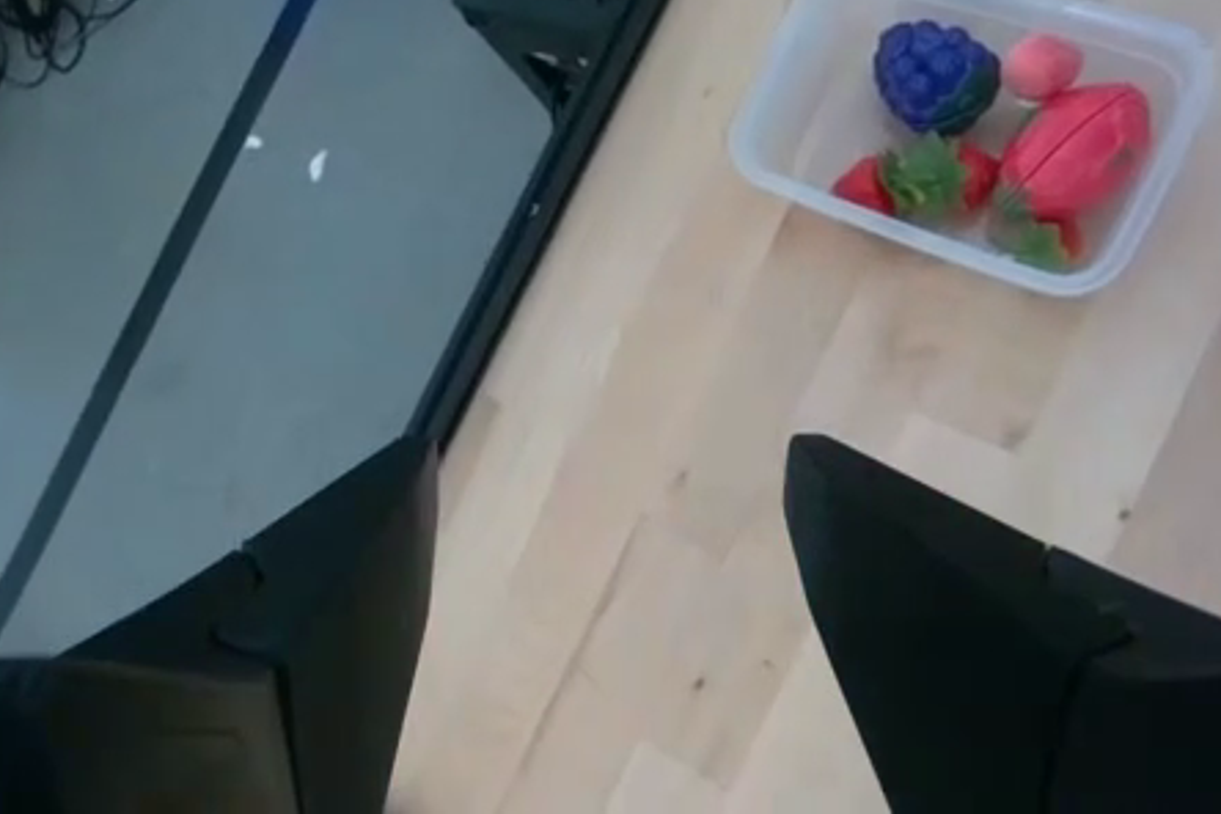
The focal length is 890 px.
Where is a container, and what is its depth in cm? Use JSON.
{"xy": [815, 122], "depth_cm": 45.8}
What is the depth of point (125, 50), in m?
1.98
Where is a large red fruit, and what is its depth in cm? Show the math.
Pixel: (1076, 152)
Edge pixels: (1066, 91), (1078, 214)
Span in the image = √((1078 - 1066)² + (214 - 91)²) = 124 px
Physical span ≈ 5.2 cm
Depth = focal length × physical span / span in the image = 890 × 5.2 / 124 = 37.3 cm
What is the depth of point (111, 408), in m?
1.77
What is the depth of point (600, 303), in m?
0.48
